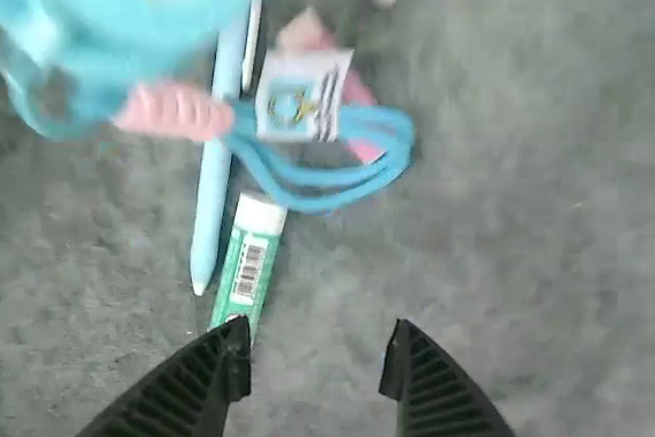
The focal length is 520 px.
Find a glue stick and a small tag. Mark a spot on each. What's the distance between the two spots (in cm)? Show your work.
Glue stick: at (244, 265), depth: about 22.6 cm
Small tag: at (295, 96), depth: about 20.8 cm
Gap in the image plane: about 7.1 cm
Depth gap = 22.6 - 20.8 = 1.8 cm
Straight-line distance = sqrt(gap in the image plane^2 + depth gap^2) = sqrt(7.1^2 + 1.8^2) = 7.3 cm
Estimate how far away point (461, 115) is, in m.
0.220
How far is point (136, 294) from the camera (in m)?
0.229
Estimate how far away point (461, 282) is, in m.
0.236
